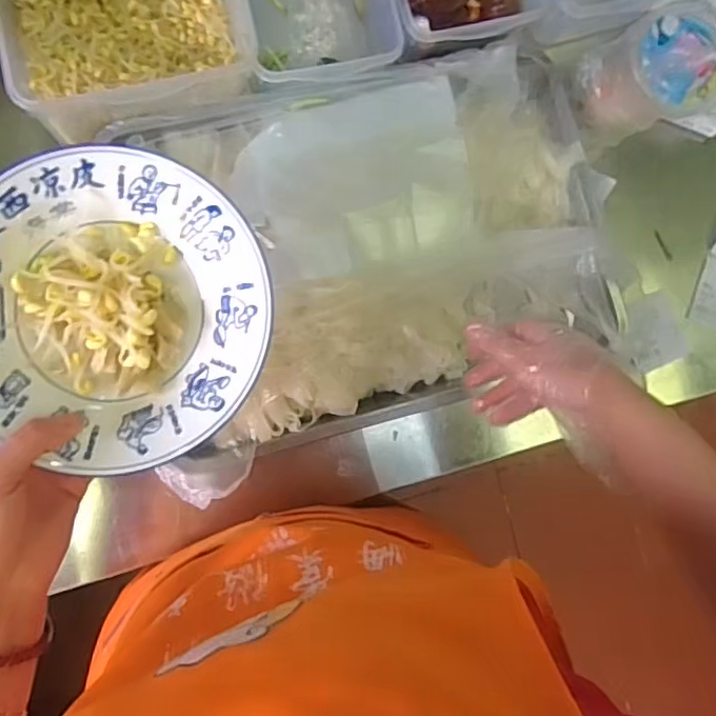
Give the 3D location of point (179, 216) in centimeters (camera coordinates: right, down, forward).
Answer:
(-11.8, -9.4, 40.0)

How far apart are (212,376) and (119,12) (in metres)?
0.412

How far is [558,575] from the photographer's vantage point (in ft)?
4.669

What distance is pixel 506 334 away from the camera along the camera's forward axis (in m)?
0.522

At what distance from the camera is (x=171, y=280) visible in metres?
0.415

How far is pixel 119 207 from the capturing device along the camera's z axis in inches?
15.45

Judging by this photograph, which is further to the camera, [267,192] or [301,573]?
[267,192]

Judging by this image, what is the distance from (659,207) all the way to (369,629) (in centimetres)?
64.3

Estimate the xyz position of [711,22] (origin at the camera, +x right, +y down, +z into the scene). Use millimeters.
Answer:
(319, -305, 575)

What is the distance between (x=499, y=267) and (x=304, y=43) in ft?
1.121

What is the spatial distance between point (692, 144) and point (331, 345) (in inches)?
19.23

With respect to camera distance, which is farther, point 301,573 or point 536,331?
point 536,331

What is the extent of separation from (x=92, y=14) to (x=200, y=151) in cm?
17.3

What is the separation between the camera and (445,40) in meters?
0.623

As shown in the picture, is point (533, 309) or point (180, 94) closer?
point (180, 94)

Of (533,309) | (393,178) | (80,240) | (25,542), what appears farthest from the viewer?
(533,309)

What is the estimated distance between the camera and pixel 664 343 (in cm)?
72.2

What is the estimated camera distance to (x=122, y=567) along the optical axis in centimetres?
61.3

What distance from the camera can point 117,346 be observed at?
15.45 inches

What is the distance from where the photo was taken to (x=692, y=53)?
54.9cm

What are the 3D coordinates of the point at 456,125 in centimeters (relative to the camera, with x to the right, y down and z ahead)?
(9.3, -22.2, 59.2)

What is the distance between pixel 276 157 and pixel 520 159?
0.253m

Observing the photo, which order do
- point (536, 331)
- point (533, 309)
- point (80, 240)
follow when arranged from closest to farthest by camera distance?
1. point (80, 240)
2. point (536, 331)
3. point (533, 309)
